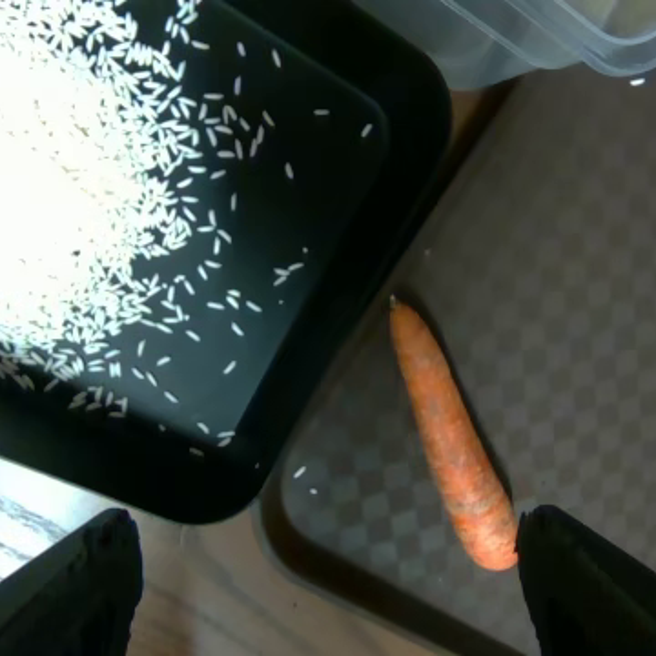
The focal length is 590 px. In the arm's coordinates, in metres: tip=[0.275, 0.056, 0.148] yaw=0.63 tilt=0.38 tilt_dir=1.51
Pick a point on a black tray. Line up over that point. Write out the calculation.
Black tray: at (367, 79)
Spot straight below the gripper: (229, 349)
Offset right in the picture ≈ 0.053 m
Offset up in the picture ≈ 0.107 m
Picture right, in the arm's axes = (cos(yaw), sin(yaw)) = (cos(0.63), sin(0.63)) = (0.808, 0.589)
Picture up, in the arm's axes = (-sin(yaw), cos(yaw)) = (-0.589, 0.808)
Move = offset right × picture right + offset up × picture up = 0.053 × (0.808, 0.589) + 0.107 × (-0.589, 0.808) = (-0.020, 0.118) m
Goal = tip + move = (0.275, 0.056) + (-0.020, 0.118) = (0.255, 0.174) m
Length of the move = √((-0.020)² + 0.118²) = 0.120 m
Lined up before moving (within 0.02 m)? 0.120 ≥ 0.02, so no
